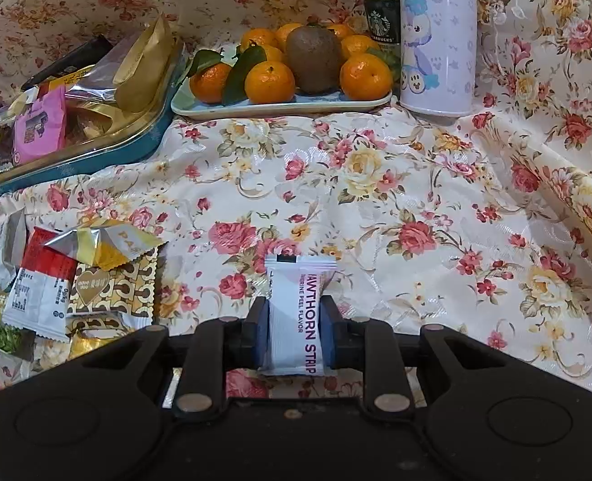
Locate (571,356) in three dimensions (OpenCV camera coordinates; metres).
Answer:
(0.148, 0.065, 0.128)

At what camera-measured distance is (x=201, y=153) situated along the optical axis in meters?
0.233

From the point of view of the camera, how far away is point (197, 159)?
9.18 inches

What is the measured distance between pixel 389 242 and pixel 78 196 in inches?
9.27

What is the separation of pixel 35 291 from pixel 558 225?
0.340 metres

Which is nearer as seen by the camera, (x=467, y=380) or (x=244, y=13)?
(x=467, y=380)

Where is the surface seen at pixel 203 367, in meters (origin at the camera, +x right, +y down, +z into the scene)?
(-0.020, 0.028, 0.070)

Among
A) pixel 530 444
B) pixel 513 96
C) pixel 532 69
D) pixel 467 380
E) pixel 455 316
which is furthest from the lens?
pixel 513 96

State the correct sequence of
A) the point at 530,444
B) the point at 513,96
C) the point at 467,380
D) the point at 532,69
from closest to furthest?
the point at 530,444 → the point at 467,380 → the point at 532,69 → the point at 513,96

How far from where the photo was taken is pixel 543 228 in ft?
0.584

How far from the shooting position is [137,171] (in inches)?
8.98

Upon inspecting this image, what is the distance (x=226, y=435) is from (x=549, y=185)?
0.204 m

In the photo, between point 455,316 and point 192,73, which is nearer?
point 455,316

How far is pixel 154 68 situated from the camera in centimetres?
25.5

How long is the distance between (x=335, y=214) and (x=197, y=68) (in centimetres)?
17.2

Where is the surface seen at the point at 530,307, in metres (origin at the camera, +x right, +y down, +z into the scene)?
(0.129, 0.039, 0.152)

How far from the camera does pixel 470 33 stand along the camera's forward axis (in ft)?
0.654

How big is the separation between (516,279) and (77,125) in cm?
36.4

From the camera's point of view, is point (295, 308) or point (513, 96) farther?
point (513, 96)

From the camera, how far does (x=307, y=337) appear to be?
124 millimetres

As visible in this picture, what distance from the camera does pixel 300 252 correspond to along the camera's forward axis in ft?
0.628

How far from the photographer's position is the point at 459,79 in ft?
0.716

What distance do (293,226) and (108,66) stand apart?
260 millimetres
